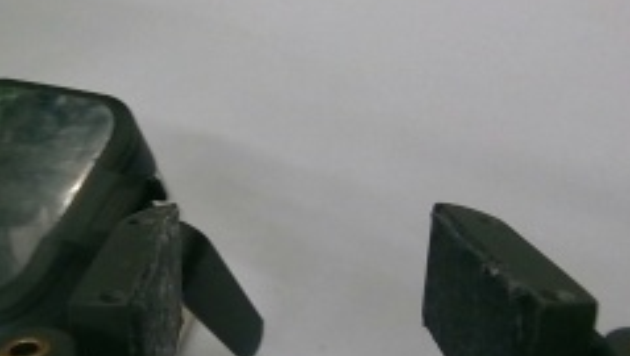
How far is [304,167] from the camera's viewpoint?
0.251m

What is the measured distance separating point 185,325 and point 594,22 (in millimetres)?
226

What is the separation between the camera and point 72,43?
1.110 feet

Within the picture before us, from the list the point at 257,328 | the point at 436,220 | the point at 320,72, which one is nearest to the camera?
the point at 436,220

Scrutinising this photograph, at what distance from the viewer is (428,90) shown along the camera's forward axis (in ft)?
0.879

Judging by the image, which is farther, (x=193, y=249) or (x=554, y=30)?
(x=554, y=30)

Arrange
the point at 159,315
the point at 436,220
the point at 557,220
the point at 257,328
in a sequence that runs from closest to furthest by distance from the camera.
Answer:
the point at 159,315 → the point at 436,220 → the point at 257,328 → the point at 557,220

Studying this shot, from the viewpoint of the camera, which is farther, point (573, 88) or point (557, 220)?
point (573, 88)

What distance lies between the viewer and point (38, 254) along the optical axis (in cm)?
13.6

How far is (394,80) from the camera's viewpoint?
27.5cm

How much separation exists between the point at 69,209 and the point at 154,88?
169mm

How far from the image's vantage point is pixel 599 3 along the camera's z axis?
11.24 inches

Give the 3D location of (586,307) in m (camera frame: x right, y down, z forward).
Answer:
(0.033, 0.016, 0.072)

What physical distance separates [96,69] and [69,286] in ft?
0.697

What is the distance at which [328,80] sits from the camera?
28.3 centimetres

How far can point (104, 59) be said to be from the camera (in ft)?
1.061

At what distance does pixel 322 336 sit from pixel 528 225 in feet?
0.281

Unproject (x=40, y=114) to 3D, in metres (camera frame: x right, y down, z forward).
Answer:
(-0.081, -0.019, 0.164)

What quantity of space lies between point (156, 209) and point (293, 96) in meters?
0.180

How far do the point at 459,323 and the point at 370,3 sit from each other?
251mm

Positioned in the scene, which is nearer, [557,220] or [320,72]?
[557,220]

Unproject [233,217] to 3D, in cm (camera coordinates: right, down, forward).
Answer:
(-3.5, 1.7, 24.0)

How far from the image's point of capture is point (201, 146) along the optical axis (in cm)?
26.8
